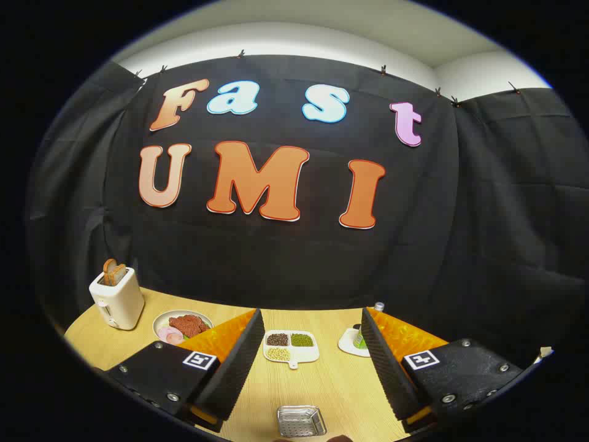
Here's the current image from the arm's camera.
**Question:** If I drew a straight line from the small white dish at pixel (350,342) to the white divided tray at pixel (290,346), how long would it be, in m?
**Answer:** It's about 0.180 meters.

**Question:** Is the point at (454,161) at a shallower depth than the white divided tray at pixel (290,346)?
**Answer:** No

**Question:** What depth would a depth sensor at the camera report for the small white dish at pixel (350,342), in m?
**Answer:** Depth: 0.474 meters.

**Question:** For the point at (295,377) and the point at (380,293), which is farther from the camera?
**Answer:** The more distant is the point at (380,293).

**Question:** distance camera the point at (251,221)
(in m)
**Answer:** Estimated at 0.732 meters.

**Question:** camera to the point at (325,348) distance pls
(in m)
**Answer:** 0.462 meters, roughly.

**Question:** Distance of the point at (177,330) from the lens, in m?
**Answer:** 0.439 meters or so.

